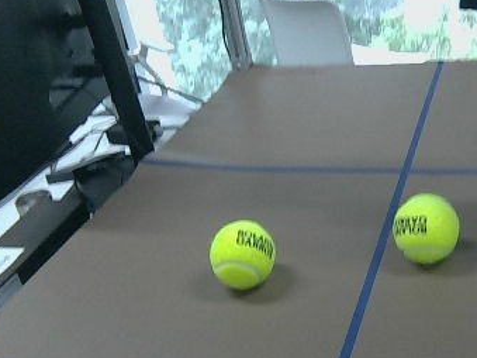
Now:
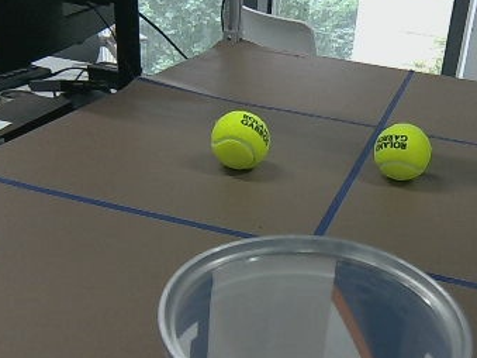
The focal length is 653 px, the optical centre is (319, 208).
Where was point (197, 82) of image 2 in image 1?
[207, 147]
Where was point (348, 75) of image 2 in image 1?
[369, 91]
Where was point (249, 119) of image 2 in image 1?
[245, 234]
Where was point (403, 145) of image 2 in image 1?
[423, 229]
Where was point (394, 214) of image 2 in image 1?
[424, 324]
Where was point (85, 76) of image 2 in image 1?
[103, 145]
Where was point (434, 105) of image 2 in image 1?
[467, 114]
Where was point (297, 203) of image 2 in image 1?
[313, 330]
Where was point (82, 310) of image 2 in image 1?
out of view
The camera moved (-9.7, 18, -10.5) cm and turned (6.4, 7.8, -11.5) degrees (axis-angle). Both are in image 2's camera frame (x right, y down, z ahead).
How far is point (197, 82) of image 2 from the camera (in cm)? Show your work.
Match in image 1: (207, 147)
Lens distortion: small
Without the rotation = (207, 147) rotated by (-6.4, -7.8, 11.5) degrees = (122, 188)
Shift in y = 188 - 82 = 106 px
Pixels from centre = 188 - 208 = -20 px
Depth = (focal length * move down - pixels from centre * move ahead) / shift = (653 * 18 - (-20) * (-10.5)) / 106 = (11754 - 210) / 106 = 11544 / 106 = 108.9 cm
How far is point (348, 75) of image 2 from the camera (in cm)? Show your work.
Match in image 1: (369, 91)
Lens distortion: small
Without the rotation = (369, 91) rotated by (-6.4, -7.8, 11.5) degrees = (295, 168)
Shift in y = 168 - 75 = 93 px
Pixels from centre = 168 - 208 = -40 px
Depth = (focal length * move down - pixels from centre * move ahead) / shift = (653 * 18 - (-40) * (-10.5)) / 93 = (11754 - 420) / 93 = 11334 / 93 = 121.9 cm
